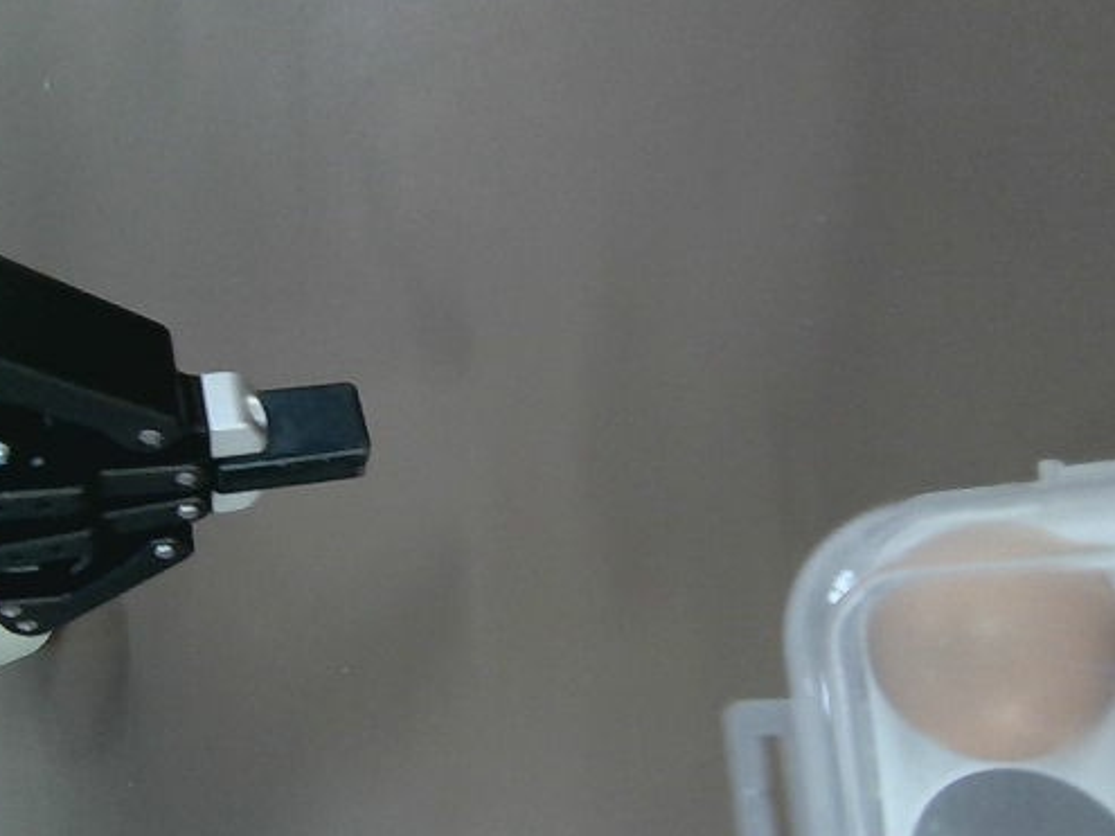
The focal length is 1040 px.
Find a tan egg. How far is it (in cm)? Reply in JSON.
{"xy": [998, 661], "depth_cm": 19.2}
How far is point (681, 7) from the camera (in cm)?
26.9
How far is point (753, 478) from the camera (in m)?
0.259
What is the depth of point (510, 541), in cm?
31.4
